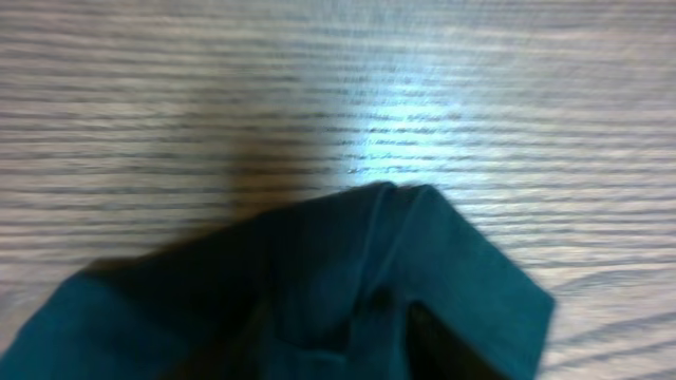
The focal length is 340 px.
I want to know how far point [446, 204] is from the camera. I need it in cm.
approx. 11.5 cm
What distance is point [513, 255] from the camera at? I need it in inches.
approx. 4.7 in
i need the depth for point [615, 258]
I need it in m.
approx. 0.122 m
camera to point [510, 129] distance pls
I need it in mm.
approx. 117 mm
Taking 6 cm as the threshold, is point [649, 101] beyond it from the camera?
yes
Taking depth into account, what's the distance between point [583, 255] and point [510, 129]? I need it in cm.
approx. 5.3 cm
